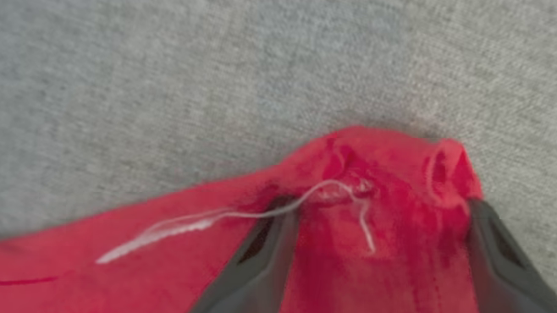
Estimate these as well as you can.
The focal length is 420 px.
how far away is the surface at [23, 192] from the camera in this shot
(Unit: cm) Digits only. 10.8
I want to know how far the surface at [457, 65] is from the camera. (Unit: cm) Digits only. 8.1
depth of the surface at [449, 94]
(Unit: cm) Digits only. 8.2
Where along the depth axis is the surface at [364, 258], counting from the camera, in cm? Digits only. 9.6
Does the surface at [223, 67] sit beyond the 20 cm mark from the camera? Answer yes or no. No
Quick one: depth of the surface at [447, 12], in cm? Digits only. 7.9
